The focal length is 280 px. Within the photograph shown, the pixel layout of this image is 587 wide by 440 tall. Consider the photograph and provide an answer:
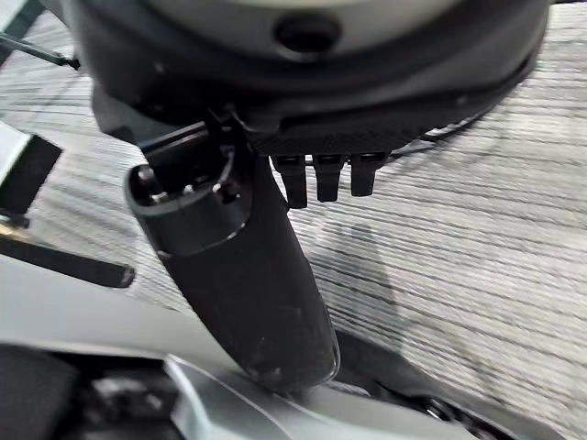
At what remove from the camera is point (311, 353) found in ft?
0.28

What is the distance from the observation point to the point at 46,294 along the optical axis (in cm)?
9.8

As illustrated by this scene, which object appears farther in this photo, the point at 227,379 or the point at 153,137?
the point at 227,379

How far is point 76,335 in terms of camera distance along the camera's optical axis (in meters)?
0.08

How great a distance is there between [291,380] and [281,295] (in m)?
0.04

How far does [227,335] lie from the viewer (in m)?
0.07

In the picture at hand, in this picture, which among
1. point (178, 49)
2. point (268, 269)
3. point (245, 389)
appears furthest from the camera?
point (245, 389)

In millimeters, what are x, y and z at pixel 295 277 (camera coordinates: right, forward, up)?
(1, 72, -13)

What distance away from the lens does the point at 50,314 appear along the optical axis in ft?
0.28

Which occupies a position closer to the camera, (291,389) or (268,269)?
(268,269)

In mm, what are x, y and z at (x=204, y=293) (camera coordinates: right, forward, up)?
(-20, 65, -15)

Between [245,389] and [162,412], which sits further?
[245,389]

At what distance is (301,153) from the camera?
0.228ft

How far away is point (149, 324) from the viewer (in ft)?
0.37

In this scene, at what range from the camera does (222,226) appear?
0.06 metres

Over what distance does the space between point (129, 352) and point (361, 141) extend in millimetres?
70

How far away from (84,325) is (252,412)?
60 mm

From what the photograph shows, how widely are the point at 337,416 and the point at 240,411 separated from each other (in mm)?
52

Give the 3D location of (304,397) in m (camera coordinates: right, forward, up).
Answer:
(0.005, 0.105, -0.064)

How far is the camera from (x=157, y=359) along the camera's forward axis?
69mm

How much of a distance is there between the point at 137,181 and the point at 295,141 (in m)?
0.04

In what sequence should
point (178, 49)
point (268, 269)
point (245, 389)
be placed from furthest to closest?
point (245, 389) > point (268, 269) > point (178, 49)

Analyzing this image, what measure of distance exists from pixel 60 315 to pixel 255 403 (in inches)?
2.66
